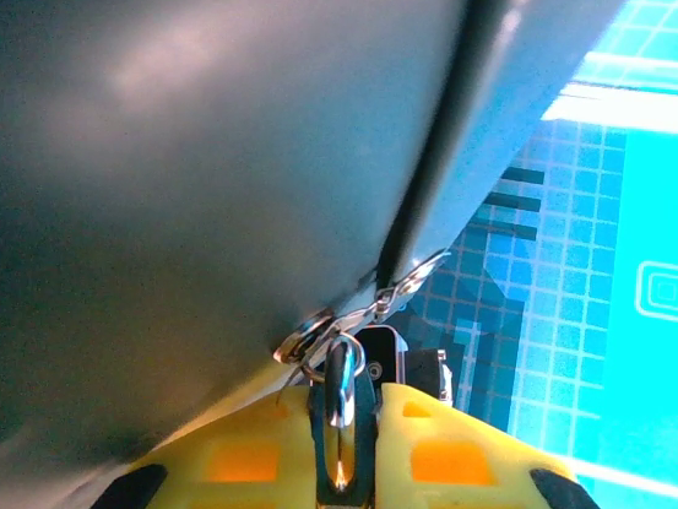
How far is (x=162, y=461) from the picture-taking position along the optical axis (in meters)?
0.065

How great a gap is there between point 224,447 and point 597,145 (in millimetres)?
767

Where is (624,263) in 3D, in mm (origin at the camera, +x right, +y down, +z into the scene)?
(395, 12, 655)

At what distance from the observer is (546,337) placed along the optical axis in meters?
0.648

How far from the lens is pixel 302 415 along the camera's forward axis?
0.079 metres

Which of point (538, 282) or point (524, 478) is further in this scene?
point (538, 282)

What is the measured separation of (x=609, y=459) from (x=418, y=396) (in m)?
0.657

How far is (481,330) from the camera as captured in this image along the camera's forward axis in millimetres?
662

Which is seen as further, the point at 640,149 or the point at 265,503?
the point at 640,149

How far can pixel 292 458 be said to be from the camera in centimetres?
6.6

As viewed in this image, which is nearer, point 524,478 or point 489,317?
point 524,478

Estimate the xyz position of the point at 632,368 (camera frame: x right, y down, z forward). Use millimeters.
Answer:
(384, 149, 624)

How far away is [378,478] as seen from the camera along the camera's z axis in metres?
0.061

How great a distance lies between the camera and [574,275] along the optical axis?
2.169ft

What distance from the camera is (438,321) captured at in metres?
0.672

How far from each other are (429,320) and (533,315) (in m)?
0.142

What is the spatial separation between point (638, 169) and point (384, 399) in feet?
2.452

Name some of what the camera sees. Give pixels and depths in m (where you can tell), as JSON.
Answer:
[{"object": "padlock", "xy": [340, 389], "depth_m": 0.071}, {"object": "little metal ring", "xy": [300, 339]}]
